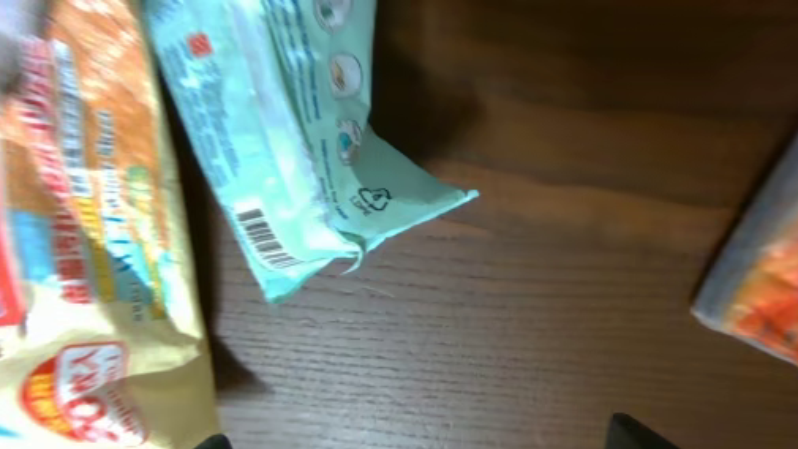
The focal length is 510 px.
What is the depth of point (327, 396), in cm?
20.2
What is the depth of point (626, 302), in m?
0.187
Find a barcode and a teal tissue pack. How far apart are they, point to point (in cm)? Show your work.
Barcode: at (261, 237), depth: about 15.6 cm
Teal tissue pack: at (264, 60), depth: about 13.9 cm
Difference in the image plane: about 4.7 cm
Depth difference = 15.6 - 13.9 = 1.7 cm
Straight-line distance = sqrt(difference in the image plane^2 + depth difference^2) = sqrt(4.7^2 + 1.7^2) = 5.0 cm
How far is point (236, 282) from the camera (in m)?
0.191
